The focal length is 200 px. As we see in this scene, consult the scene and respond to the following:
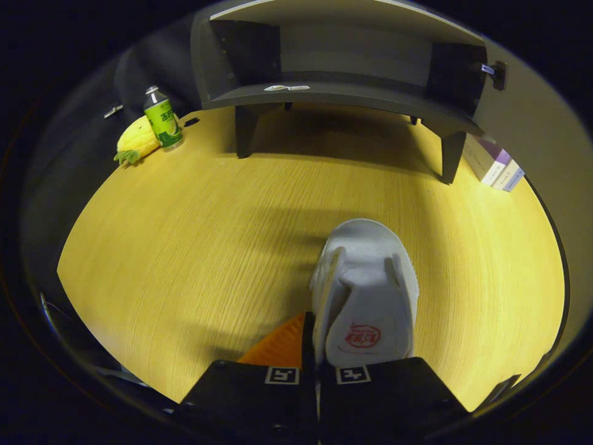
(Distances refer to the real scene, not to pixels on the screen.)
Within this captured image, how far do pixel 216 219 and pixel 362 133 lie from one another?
0.975ft

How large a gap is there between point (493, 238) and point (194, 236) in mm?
394

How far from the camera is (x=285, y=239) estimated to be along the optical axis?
0.692ft

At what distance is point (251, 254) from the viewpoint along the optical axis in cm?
20.5

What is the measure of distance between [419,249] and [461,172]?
0.216 meters

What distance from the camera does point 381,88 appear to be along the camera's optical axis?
0.663 feet

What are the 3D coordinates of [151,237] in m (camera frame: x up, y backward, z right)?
(-0.021, -0.236, -0.209)

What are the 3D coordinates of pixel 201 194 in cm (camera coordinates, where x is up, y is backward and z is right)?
(4.7, -27.0, -13.9)

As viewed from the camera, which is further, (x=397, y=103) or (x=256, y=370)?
(x=397, y=103)

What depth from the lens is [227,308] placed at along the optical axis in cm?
17.3

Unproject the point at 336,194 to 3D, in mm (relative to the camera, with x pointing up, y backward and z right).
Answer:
(39, -240, 48)

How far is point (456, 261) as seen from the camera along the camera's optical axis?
170 millimetres

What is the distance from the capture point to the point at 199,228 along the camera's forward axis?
23.3 cm

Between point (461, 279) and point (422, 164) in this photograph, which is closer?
point (461, 279)

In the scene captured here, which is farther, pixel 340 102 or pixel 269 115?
pixel 269 115

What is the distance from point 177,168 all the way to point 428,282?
0.436 m

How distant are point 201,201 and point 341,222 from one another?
0.191 metres

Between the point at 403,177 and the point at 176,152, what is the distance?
44.2 cm

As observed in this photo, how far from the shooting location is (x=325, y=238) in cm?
20.6

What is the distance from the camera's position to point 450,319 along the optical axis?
13.5 centimetres

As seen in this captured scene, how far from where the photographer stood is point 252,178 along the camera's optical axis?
274mm

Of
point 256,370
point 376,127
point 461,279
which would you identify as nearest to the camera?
point 256,370

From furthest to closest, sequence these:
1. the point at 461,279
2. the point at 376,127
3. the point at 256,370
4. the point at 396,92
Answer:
the point at 376,127
the point at 396,92
the point at 461,279
the point at 256,370
